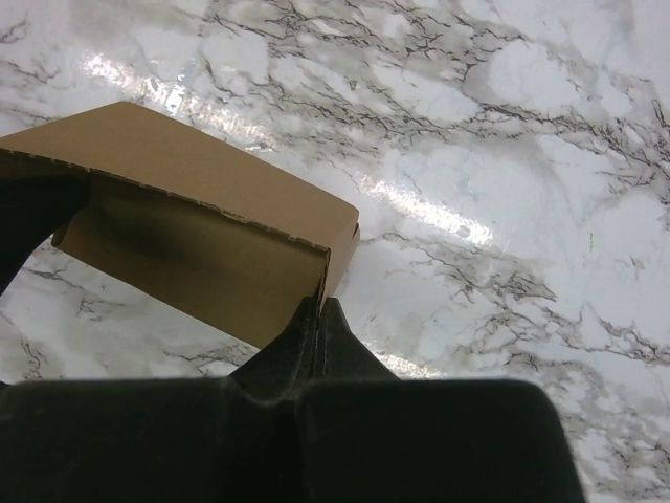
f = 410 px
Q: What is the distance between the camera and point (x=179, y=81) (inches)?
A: Depth: 10.1 inches.
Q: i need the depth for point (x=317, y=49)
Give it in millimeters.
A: That's 261 millimeters.
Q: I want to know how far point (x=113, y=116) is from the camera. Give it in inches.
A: I'd say 6.1 inches.
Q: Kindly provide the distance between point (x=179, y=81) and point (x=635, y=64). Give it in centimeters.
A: 30.8 centimeters
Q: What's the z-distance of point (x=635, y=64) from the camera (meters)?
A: Roughly 0.281 meters.
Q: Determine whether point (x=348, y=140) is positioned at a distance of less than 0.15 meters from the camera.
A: no
